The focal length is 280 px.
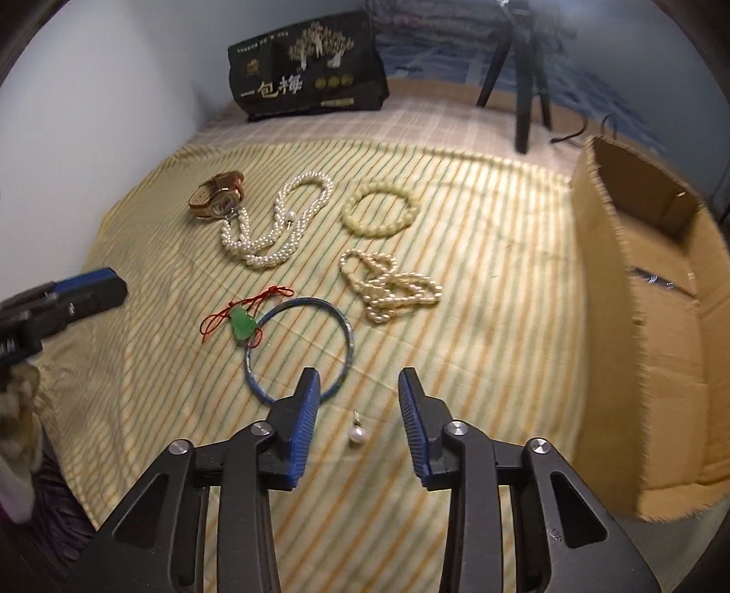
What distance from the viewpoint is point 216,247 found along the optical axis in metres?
0.220

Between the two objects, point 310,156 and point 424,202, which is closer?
point 424,202

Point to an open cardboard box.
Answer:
(661, 365)

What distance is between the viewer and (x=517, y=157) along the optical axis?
0.229m

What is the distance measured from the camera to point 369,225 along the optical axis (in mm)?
202

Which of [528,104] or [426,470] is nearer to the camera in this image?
[426,470]

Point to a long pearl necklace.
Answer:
(277,228)

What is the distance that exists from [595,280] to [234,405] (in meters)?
0.231

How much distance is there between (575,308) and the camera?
0.140 m

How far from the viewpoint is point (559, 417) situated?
0.375 feet

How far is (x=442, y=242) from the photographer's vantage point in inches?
7.16

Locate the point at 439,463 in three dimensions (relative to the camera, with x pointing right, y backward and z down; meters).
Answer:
(0.023, -0.068, 0.045)

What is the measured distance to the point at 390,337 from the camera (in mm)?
155

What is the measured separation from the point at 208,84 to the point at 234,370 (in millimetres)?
567

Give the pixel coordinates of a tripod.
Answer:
(524, 82)

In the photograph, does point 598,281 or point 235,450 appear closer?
point 235,450

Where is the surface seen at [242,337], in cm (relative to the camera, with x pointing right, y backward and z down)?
(-7.6, -17.0, 2.2)

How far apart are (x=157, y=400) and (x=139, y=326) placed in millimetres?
76

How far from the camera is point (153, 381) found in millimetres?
167

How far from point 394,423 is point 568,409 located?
9.9 cm

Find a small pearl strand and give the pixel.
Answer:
(392, 287)

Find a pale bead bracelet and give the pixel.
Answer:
(351, 219)

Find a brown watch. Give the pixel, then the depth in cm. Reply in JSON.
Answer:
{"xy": [219, 200], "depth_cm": 23.0}
